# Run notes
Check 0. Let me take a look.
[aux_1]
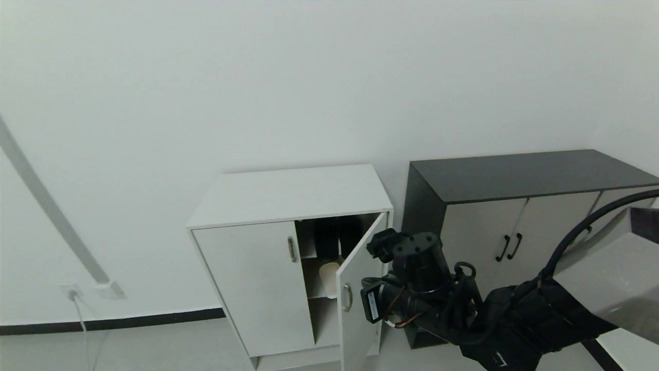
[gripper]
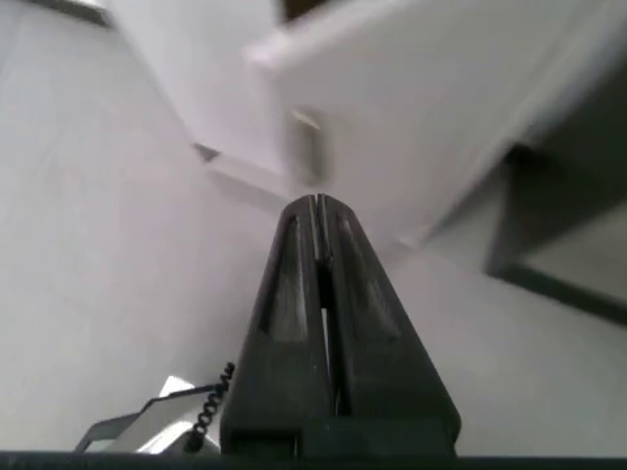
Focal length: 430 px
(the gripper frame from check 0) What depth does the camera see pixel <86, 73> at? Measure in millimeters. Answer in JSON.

{"answer_mm": 1084}

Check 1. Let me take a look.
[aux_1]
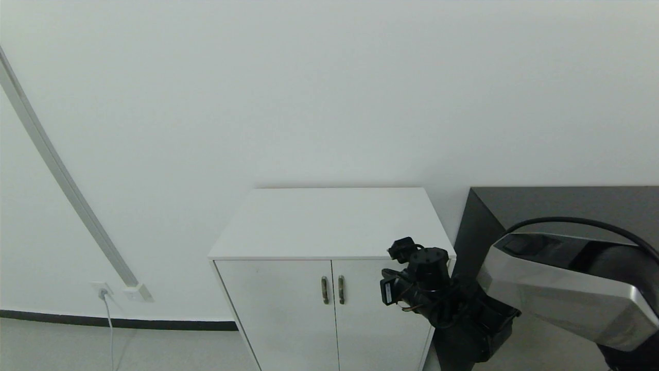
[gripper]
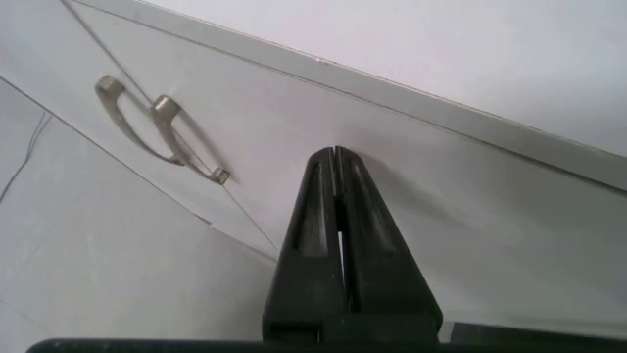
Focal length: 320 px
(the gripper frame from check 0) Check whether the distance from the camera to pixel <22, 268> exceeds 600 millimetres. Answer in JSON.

{"answer": true}

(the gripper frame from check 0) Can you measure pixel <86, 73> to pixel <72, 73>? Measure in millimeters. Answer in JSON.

{"answer_mm": 43}

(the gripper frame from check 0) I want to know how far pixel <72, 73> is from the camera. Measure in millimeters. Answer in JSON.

{"answer_mm": 1090}

